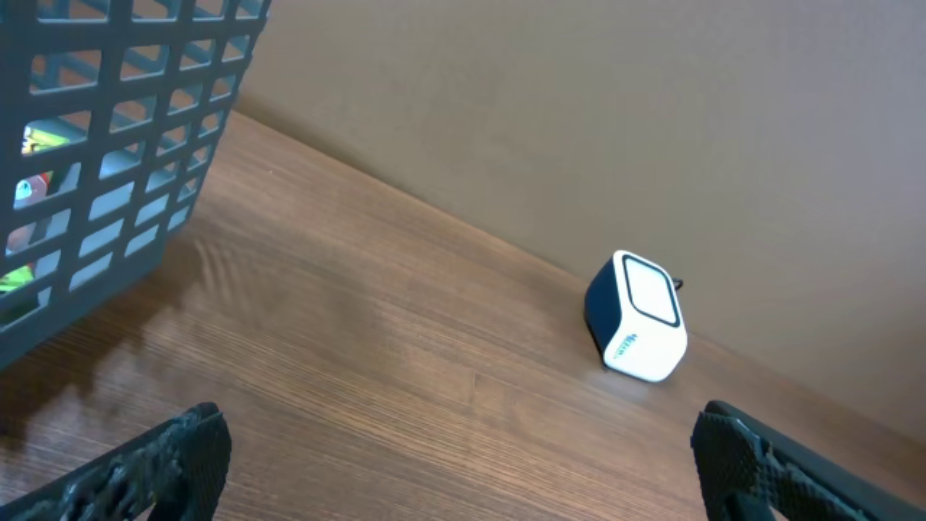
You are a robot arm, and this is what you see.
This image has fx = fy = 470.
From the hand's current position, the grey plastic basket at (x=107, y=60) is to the left.
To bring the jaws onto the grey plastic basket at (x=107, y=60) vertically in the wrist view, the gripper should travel 6.4 centimeters up.
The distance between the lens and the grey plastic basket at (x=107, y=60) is 15.9 centimeters.
